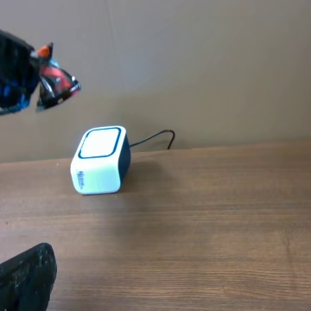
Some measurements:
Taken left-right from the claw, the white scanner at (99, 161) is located 16.2 centimeters left.
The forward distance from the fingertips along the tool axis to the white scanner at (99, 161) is 36.7 centimeters.
